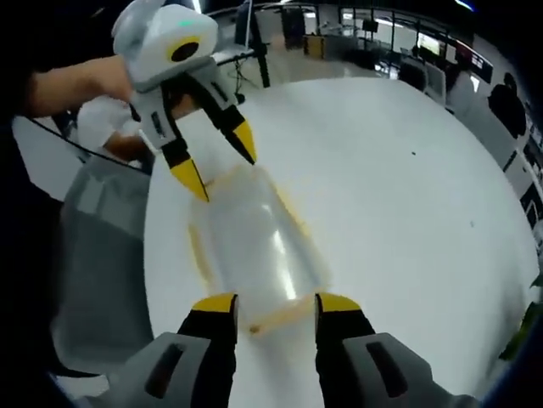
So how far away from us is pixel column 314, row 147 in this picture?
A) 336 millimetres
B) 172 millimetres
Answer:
A
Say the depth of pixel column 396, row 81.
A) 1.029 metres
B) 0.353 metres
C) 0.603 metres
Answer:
C
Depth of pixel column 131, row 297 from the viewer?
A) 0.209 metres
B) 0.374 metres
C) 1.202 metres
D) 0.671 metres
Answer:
A
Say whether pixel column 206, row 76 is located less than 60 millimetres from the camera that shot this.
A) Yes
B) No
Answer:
B
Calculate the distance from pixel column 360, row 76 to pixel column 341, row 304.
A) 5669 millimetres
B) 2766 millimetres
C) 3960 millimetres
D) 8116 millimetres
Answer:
C
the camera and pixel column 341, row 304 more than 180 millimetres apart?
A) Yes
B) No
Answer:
B
